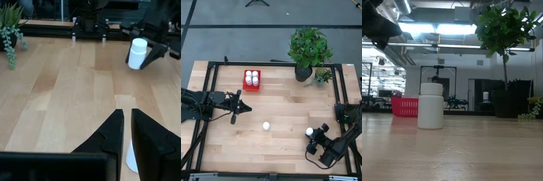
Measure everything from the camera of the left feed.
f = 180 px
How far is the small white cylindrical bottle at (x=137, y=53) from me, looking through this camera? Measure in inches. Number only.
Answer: 16.8
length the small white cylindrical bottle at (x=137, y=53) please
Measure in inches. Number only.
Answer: 3.0
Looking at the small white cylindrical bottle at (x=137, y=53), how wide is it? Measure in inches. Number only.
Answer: 1.6
